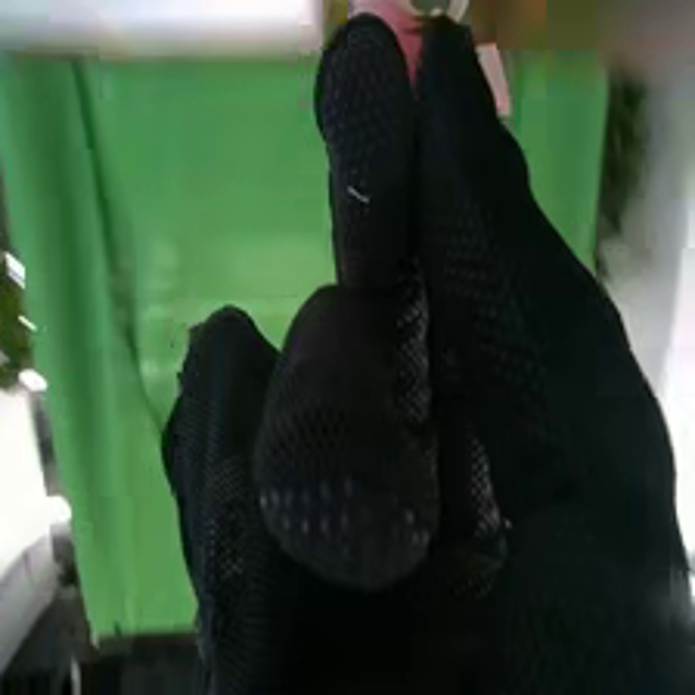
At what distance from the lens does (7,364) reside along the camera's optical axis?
2.188m

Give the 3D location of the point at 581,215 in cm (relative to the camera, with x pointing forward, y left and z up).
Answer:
(124.0, -82.3, 26.0)

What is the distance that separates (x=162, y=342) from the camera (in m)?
1.170

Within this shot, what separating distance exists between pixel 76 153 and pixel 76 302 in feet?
0.839

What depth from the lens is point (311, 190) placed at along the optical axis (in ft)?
3.755

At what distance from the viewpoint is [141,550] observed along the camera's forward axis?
123.1 cm

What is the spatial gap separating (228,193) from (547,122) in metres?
1.087

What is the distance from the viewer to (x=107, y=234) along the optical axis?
1.090 metres

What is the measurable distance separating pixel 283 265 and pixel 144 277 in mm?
449

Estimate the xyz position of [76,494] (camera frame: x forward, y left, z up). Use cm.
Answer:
(115.1, 91.2, -28.0)

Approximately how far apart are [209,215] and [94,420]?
0.536 m

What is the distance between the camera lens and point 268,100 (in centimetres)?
110.3

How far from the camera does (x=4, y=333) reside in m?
2.167

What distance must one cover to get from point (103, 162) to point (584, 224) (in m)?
1.603

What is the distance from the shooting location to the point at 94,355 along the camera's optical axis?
1.121 metres

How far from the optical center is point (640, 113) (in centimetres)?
264.8

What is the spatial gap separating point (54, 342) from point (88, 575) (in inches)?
18.21

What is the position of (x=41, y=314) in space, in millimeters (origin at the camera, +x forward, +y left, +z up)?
(1070, 953, 52)
